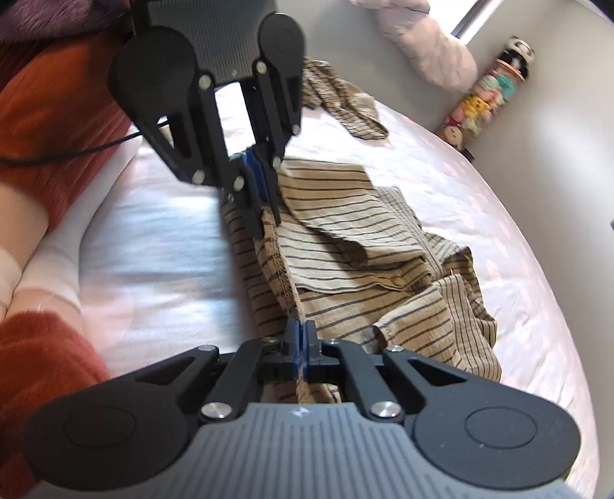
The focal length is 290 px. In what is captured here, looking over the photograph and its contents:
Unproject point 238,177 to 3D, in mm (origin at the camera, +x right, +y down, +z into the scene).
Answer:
(-40, -50, 170)

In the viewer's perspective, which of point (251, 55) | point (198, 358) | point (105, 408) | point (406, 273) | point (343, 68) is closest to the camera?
point (105, 408)

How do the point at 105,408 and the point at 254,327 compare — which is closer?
the point at 105,408

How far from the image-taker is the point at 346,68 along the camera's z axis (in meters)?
1.46

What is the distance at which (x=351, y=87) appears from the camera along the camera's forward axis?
2.140 ft

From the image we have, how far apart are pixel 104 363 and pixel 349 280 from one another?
209 mm

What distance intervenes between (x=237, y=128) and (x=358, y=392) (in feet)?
1.29

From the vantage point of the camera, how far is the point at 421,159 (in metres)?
0.70

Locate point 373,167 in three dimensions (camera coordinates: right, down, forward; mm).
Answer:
(132, -171, 507)

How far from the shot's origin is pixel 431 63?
1380 mm

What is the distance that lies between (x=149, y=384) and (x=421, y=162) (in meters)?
0.76

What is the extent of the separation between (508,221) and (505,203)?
1.06 m

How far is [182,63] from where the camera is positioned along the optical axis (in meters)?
0.11

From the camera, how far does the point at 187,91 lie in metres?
0.13

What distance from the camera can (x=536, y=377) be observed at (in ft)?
1.32

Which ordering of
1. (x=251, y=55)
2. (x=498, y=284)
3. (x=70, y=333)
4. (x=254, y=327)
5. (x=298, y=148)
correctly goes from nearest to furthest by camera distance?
(x=70, y=333), (x=251, y=55), (x=254, y=327), (x=298, y=148), (x=498, y=284)

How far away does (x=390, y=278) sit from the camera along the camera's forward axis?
0.899 ft

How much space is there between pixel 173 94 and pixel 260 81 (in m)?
0.06

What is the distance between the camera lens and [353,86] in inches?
26.26

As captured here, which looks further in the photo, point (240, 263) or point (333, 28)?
point (333, 28)

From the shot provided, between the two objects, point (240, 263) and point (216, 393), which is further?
point (240, 263)

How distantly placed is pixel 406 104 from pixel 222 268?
2.06 m

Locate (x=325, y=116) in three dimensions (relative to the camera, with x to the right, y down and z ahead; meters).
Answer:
(0.048, -0.296, 0.548)
